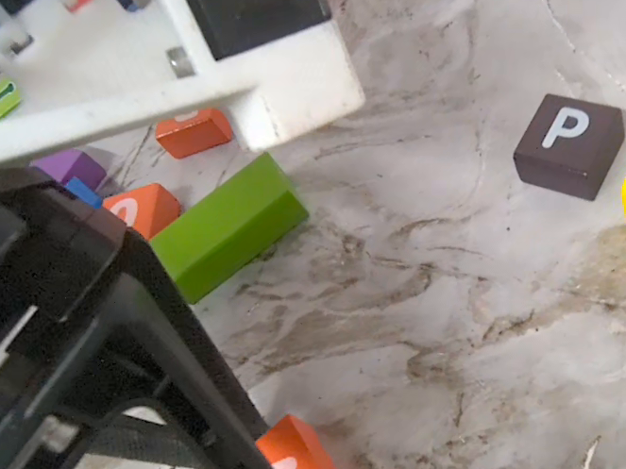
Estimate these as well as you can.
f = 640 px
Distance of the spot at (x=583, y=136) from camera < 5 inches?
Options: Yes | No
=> No
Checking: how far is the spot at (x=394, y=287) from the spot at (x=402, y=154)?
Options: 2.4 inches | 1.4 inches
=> 2.4 inches
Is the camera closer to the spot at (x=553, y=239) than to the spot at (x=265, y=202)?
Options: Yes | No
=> Yes
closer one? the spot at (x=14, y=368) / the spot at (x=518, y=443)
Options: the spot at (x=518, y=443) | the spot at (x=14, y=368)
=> the spot at (x=14, y=368)
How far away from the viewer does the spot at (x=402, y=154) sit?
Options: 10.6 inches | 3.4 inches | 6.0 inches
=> 10.6 inches
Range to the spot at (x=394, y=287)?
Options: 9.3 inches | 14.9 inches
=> 9.3 inches
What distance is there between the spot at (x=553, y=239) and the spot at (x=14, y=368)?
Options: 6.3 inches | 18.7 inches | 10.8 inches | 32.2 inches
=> 6.3 inches
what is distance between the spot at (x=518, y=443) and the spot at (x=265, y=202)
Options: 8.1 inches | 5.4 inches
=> 5.4 inches
